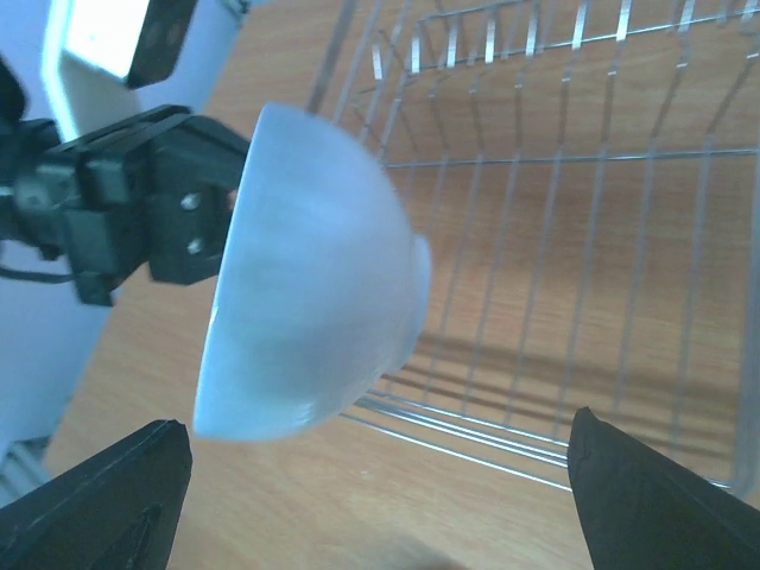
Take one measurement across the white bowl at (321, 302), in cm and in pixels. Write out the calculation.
Physical span ~ 9.1 cm
Edges: (293, 432), (354, 141)
Span in pixels = sqrt((354 - 293)**2 + (432 - 141)**2) = 297 px
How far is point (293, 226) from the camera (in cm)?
12.0
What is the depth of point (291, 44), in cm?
61.2
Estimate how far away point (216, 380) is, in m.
0.114
